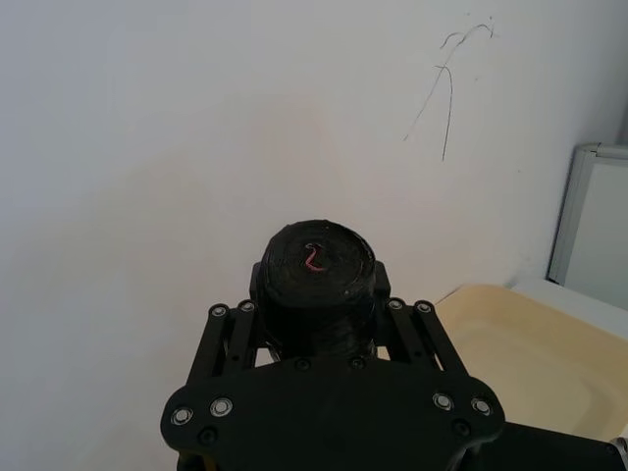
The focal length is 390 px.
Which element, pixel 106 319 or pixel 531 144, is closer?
pixel 106 319

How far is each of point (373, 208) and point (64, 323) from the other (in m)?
0.30

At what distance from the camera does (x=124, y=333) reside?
29.2 centimetres

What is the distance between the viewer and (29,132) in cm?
21.0

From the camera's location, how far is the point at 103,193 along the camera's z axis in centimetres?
24.9

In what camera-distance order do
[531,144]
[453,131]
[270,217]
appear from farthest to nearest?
[531,144] → [453,131] → [270,217]

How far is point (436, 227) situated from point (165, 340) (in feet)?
1.18

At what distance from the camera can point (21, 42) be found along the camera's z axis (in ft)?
0.64

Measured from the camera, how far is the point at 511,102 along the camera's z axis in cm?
50.7

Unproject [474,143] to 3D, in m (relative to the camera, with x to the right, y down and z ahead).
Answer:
(0.206, -0.119, 0.490)

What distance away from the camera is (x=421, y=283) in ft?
1.78

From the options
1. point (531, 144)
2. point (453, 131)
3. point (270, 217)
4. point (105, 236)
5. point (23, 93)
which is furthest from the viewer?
point (531, 144)

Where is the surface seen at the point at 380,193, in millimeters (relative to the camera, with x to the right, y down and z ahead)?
(72, -46, 414)

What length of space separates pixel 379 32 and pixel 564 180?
581mm

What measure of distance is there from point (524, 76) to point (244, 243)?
0.43 metres

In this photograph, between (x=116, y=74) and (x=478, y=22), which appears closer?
(x=116, y=74)

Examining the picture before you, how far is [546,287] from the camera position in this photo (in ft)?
2.53

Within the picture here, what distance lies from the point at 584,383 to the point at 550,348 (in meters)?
0.06

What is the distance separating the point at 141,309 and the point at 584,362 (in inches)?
21.97

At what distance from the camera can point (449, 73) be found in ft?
1.34

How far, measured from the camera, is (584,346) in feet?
1.70

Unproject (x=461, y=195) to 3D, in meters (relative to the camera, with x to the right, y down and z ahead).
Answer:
(0.202, -0.056, 0.523)

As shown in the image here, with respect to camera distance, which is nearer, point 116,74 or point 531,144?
point 116,74
